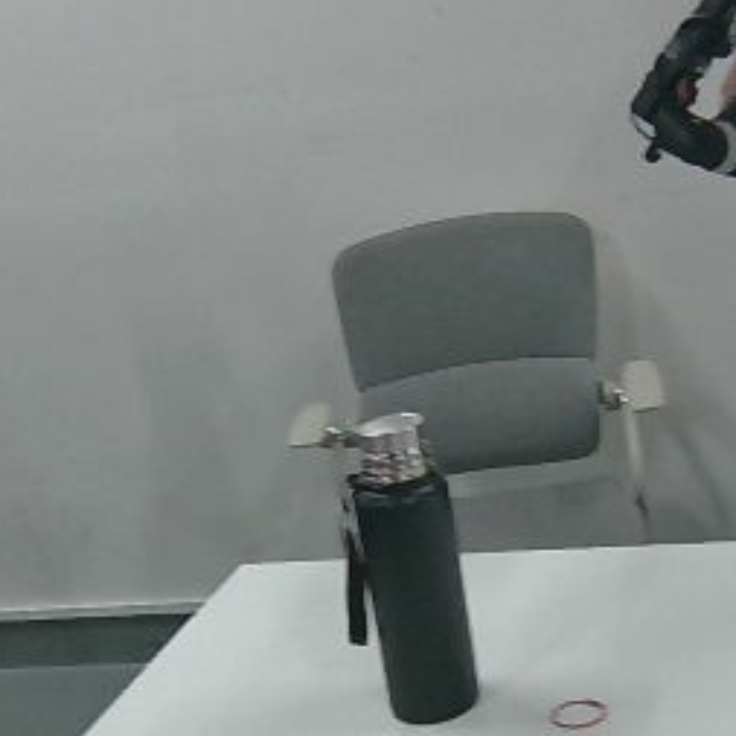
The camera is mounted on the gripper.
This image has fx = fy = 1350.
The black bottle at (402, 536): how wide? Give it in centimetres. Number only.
8.2

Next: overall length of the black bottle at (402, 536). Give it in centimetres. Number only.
22.8

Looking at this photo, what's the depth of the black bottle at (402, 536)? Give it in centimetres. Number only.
95.0

